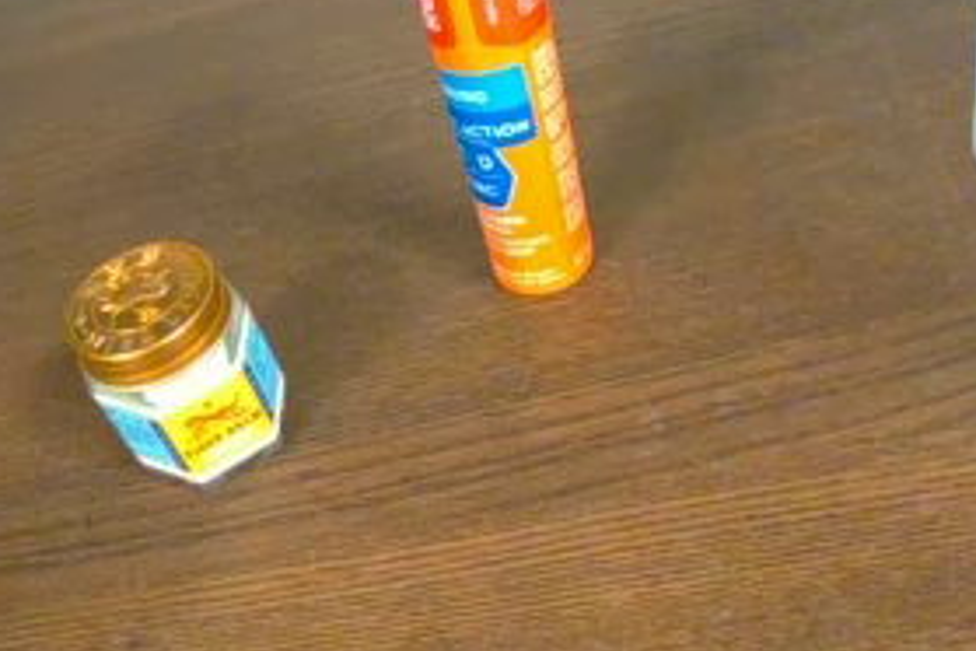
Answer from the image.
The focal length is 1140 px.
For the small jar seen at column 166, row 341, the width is 0.04 metres.
